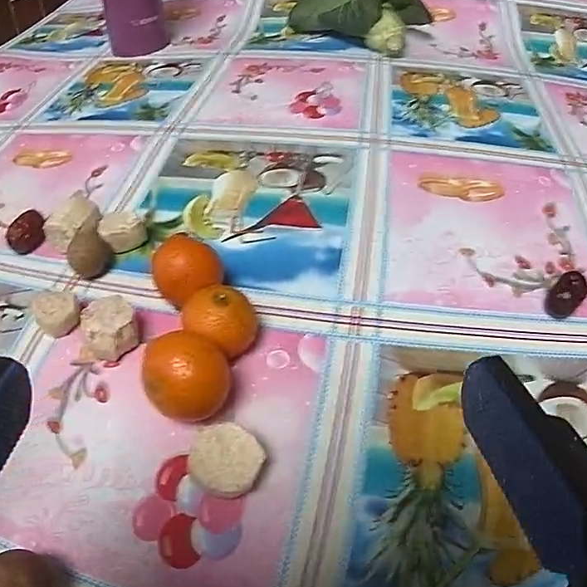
Suppose the gripper picks items starting from the bottom of the frame and working up. Which of the brown fruit seen at [17, 582] or the orange seen at [183, 372] does it pick first? Return JSON.
=> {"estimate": "the brown fruit"}
To bring the orange seen at [183, 372] horizontally closer to the brown fruit seen at [17, 582], is moving it leftward in the image the wrong way? Return JSON.
=> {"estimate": "no"}
If the aim is to nudge the brown fruit seen at [17, 582] so it ends up nearer the orange seen at [183, 372], should the gripper contact the brown fruit seen at [17, 582] on its left or right side from the camera's perspective? Return JSON.
=> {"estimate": "left"}
